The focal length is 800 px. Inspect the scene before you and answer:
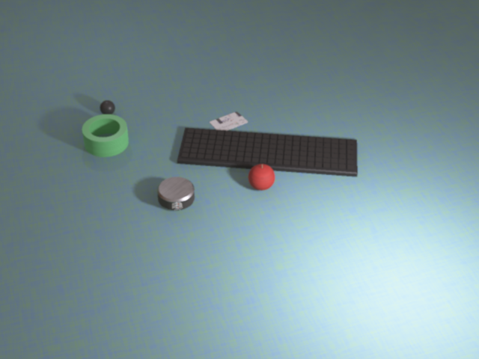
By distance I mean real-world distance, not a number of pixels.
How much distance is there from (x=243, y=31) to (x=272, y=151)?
0.585 m

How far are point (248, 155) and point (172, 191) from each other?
23.0 cm

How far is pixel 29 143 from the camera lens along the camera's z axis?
6.551 feet

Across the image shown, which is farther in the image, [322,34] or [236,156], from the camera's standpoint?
[322,34]

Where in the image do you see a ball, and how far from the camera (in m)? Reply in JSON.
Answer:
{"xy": [107, 107], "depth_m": 2.058}

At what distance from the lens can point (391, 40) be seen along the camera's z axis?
237.4 cm

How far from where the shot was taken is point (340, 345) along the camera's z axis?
1.548 metres

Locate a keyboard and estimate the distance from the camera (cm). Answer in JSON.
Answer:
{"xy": [269, 152], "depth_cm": 195.5}

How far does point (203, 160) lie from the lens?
193.4 cm

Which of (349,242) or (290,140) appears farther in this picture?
(290,140)

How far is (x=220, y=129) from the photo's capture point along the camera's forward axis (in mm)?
2045

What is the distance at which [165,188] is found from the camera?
1.827 m

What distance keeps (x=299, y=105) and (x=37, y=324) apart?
3.016 ft

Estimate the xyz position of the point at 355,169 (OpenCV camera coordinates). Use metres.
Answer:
(0.276, -0.024, 1.916)

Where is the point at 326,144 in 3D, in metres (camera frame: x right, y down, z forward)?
(0.215, -0.086, 1.979)

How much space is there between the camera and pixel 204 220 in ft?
5.907

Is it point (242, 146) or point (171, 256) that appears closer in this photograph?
point (171, 256)

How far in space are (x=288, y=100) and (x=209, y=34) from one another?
39.4 centimetres

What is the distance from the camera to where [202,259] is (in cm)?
171.2
